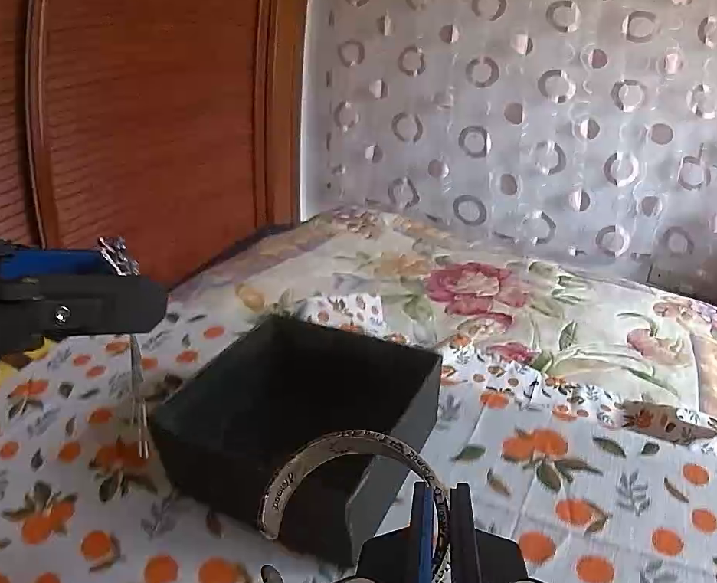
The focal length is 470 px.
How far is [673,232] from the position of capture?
1.69 m

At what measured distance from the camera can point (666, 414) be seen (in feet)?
2.05

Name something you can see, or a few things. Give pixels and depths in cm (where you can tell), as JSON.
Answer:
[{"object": "comb", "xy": [118, 255], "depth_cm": 19.3}, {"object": "orange-print cloth", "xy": [636, 532], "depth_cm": 21.0}, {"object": "black box", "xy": [290, 401], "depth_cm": 32.7}, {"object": "silver bangle", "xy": [305, 462]}]

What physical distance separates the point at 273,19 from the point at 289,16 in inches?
36.96

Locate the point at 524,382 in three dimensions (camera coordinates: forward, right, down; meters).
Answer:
(0.788, 0.293, 0.158)

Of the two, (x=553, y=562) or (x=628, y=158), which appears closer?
(x=553, y=562)

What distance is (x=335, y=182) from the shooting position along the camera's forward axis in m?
2.41

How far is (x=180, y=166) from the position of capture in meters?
1.12

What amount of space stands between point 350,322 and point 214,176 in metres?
0.67

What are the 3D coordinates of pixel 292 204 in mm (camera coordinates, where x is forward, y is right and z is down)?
(2484, -358, -465)

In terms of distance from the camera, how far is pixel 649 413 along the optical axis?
2.179 ft

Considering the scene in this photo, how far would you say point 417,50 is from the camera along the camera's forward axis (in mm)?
1968

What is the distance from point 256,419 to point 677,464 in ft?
0.97

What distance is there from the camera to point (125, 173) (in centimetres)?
97.6

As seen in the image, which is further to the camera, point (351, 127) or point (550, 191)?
point (351, 127)

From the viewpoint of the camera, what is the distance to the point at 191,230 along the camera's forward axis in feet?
3.98

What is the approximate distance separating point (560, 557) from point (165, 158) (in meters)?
1.16

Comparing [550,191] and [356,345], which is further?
[550,191]
